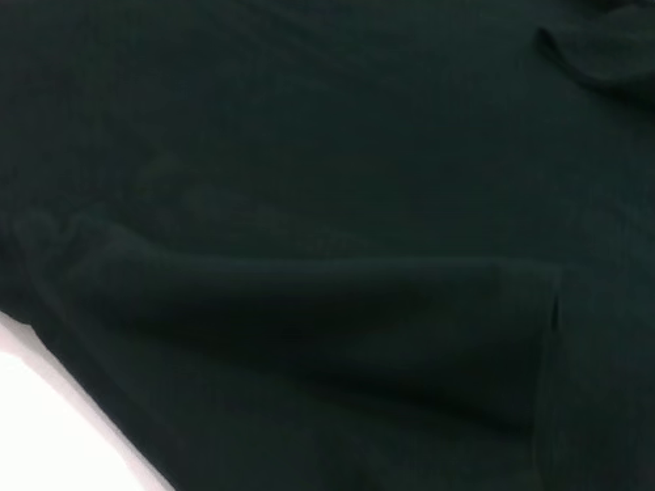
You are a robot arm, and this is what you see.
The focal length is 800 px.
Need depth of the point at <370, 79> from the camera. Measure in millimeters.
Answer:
462 mm
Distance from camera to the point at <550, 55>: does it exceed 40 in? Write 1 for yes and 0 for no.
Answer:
0
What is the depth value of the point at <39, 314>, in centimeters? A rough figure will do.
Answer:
32 cm
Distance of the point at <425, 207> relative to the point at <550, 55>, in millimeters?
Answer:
167 mm
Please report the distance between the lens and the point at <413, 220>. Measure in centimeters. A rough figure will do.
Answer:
40 cm
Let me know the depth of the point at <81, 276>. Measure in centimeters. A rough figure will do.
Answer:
32 cm
